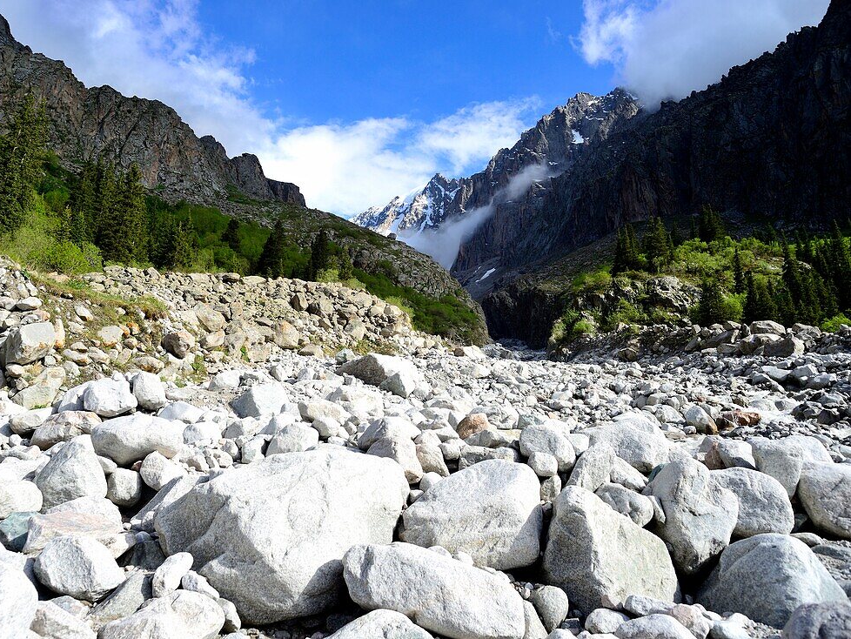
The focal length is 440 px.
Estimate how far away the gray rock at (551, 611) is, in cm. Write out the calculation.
Endpoints: (536, 588), (558, 627)
Actual size ≈ 30.3 cm
Size in the image = sqrt((558 - 536)^2 + (627 - 588)^2) = 45 px
Depth = focal length * actual size / size in the image = 440 * 30.3 / 45 = 296.3 cm
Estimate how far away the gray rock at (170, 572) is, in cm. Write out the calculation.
Endpoints: (185, 552), (154, 597)
Actual size ≈ 38.7 cm
Size in the image = sqrt((185 - 154)^2 + (597 - 552)^2) = 55 px
Depth = focal length * actual size / size in the image = 440 * 38.7 / 55 = 309.6 cm
